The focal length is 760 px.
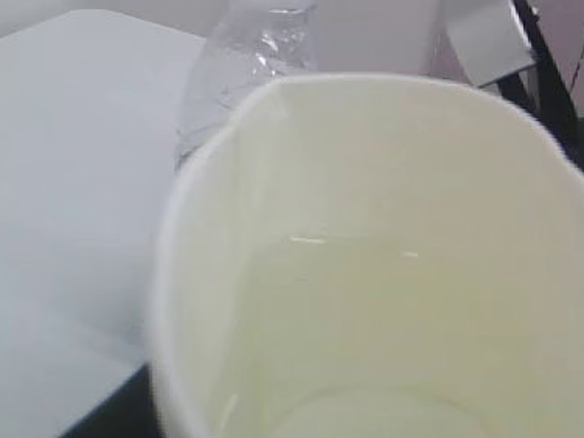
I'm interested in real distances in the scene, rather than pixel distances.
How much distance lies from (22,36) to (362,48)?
79.3cm

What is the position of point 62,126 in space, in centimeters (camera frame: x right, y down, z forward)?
(-13.6, -5.6, 47.4)

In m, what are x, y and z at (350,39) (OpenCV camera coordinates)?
(0.093, -0.289, 1.214)

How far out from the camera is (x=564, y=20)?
169.8 centimetres

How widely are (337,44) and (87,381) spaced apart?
0.940 m

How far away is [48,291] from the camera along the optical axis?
355 millimetres

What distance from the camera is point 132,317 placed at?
1.135 feet

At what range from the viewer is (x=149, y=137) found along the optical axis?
474 millimetres

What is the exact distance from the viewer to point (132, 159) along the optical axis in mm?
453

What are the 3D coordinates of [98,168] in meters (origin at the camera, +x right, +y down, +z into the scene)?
(-0.107, -0.029, 0.440)

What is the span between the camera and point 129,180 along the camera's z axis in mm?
433

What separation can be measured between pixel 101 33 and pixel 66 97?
0.110 m

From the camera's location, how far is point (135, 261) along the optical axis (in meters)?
0.378

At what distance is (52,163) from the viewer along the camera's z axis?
43.9 cm

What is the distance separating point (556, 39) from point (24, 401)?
1.665 m

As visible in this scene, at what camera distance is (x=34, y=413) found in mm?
300

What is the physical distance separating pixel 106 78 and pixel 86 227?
17.4 cm

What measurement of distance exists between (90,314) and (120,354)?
0.094ft
